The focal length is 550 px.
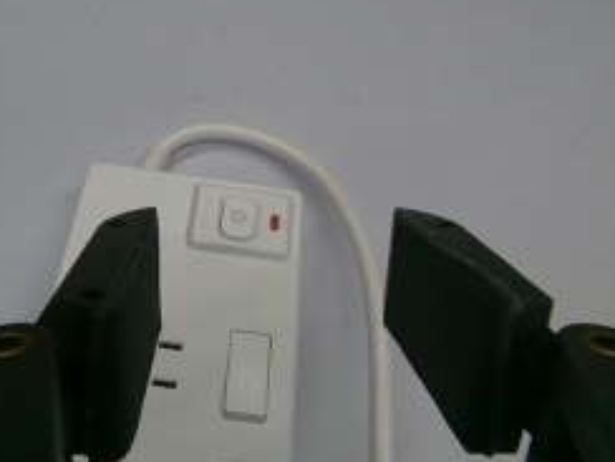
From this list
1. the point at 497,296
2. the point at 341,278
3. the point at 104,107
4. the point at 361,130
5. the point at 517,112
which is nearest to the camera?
the point at 497,296

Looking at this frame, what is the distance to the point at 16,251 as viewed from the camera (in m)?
0.207

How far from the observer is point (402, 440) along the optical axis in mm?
203

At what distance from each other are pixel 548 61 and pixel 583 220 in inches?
4.11

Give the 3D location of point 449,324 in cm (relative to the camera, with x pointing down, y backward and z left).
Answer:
(1.5, -9.3, -2.3)

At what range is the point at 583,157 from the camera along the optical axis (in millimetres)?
292

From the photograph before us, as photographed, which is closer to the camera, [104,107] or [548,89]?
[104,107]

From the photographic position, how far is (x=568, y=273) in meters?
0.255

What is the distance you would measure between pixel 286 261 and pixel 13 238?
112 mm

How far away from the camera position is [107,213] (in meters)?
0.197

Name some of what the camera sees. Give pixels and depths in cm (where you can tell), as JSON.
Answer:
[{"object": "cable", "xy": [359, 241]}, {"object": "strip", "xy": [245, 382], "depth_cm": 17.5}]

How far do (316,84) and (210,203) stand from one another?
10.9cm

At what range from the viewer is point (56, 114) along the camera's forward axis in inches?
9.59

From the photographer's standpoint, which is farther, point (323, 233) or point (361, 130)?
point (361, 130)

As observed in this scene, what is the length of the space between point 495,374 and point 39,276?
0.180 meters

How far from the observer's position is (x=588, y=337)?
3.11 inches

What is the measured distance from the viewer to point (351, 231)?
0.219 metres

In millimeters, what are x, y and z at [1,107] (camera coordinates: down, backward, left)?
(-58, -239, 142)
